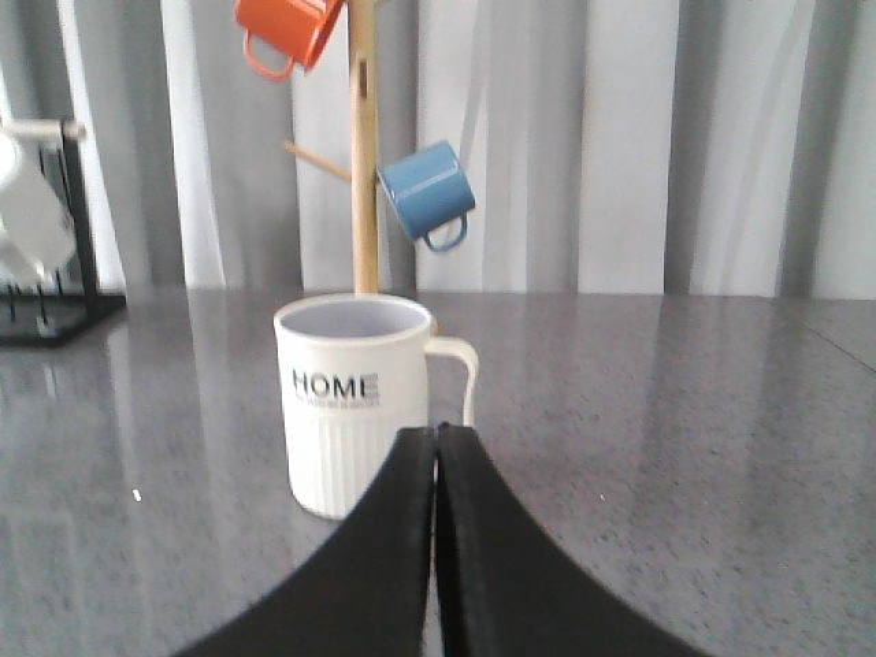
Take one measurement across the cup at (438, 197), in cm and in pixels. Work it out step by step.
Actual span ≈ 6.7 cm
Opposite edges: (397, 216), (468, 184)
Span in the image = sqrt((468 - 397)^2 + (216 - 184)^2) = 78 px
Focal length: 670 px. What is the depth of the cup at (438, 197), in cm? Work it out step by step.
Distance = focal length * actual span / span in the image = 670 * 6.7 / 78 = 57.6 cm
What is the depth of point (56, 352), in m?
0.557
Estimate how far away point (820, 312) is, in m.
0.695
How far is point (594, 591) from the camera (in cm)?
6.8
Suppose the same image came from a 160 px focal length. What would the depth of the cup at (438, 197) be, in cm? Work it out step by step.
Distance = focal length * actual span / span in the image = 160 * 6.7 / 78 = 13.7 cm
